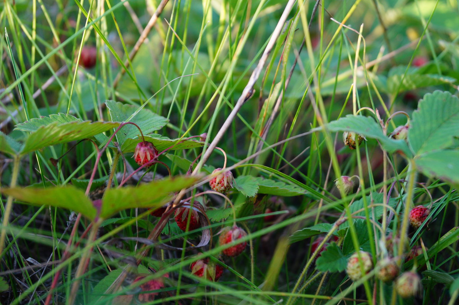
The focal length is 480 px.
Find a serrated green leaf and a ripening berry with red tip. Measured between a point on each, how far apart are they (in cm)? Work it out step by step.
Serrated green leaf: at (64, 133), depth ≈ 18.2 cm
Ripening berry with red tip: at (148, 288), depth ≈ 19.0 cm
Gap in the image plane ≈ 6.9 cm
Depth gap = 19.0 - 18.2 = 0.8 cm
Total distance = √(gap in the image plane² + depth gap²) = √(6.9² + 0.8²) = 6.9 cm
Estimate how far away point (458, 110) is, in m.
0.187
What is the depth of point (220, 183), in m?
0.205
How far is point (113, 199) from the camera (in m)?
0.160
